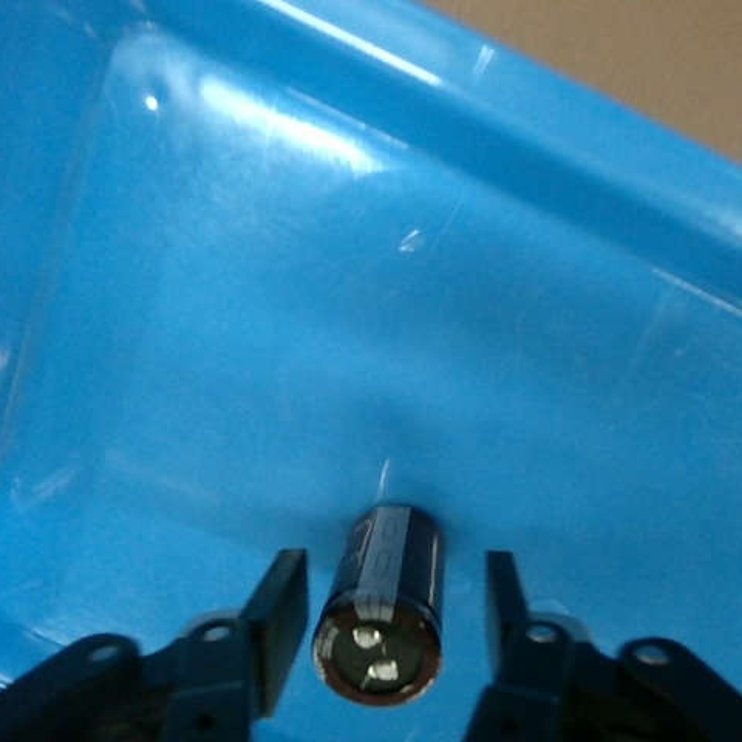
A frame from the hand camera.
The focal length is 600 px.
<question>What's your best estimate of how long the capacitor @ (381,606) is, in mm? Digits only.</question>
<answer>54</answer>
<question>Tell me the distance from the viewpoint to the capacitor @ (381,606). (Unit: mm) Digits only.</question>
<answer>133</answer>
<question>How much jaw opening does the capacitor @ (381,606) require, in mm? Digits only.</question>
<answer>27</answer>
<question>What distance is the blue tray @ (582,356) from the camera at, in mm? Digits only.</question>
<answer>165</answer>
